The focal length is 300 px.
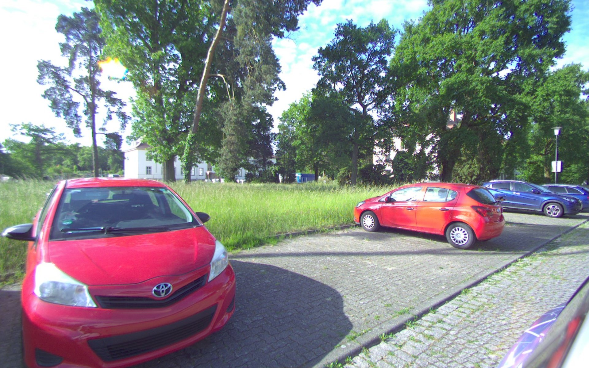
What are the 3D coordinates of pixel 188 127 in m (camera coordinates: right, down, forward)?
(-9.85, -4.93, 29.34)

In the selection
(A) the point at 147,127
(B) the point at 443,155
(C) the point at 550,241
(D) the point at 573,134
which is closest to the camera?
(C) the point at 550,241

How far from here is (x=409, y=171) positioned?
179 ft

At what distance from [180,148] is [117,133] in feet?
52.3

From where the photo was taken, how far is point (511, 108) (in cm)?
2968

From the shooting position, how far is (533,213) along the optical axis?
1442cm

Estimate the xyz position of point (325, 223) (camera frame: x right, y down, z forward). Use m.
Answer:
(1.04, 1.23, 9.17)

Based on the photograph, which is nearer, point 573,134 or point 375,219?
point 375,219

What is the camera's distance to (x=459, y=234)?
712cm

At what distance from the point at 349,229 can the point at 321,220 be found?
0.89m

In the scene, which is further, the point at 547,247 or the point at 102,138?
the point at 102,138

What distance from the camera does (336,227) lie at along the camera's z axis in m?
9.02

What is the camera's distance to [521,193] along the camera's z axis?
14.6 meters

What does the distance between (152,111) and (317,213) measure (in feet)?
72.6

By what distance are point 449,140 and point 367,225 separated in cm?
3598

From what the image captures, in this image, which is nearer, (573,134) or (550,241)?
(550,241)

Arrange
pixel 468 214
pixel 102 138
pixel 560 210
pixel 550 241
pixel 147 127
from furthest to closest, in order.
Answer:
pixel 102 138 → pixel 147 127 → pixel 560 210 → pixel 550 241 → pixel 468 214

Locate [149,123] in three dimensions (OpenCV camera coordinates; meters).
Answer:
(-12.43, -4.87, 26.91)

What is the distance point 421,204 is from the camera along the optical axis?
781 centimetres

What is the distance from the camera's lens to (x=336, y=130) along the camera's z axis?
3248 cm

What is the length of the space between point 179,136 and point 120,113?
16908 mm

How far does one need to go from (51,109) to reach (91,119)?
4.54 metres

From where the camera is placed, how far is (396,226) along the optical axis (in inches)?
331
